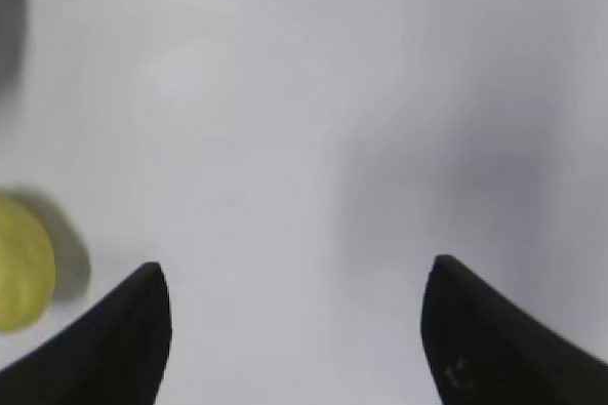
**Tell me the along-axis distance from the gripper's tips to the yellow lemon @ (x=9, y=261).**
Roughly 13.2 cm.

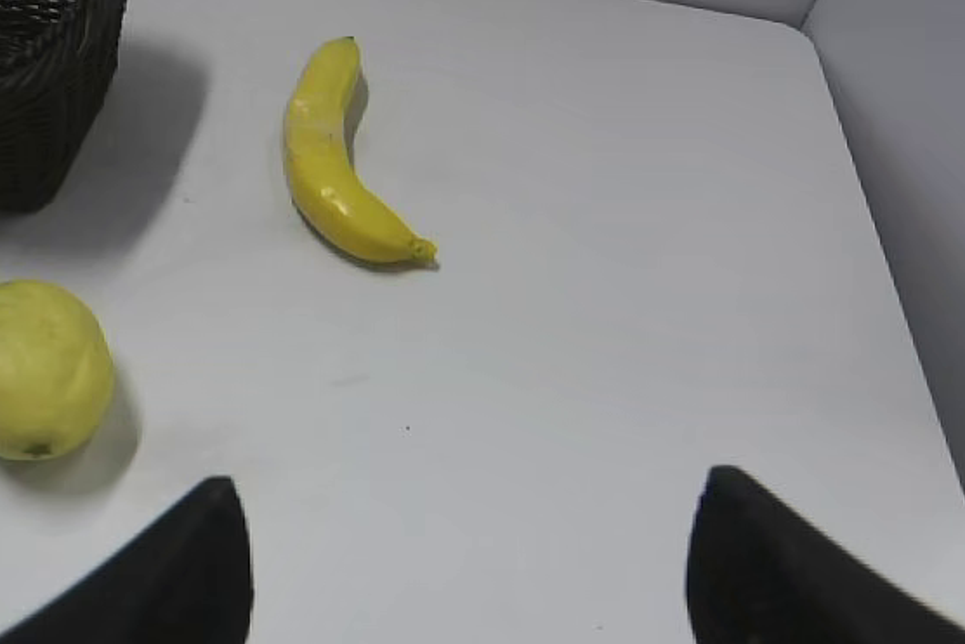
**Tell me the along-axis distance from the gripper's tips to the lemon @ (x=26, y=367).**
Roughly 20.8 cm.

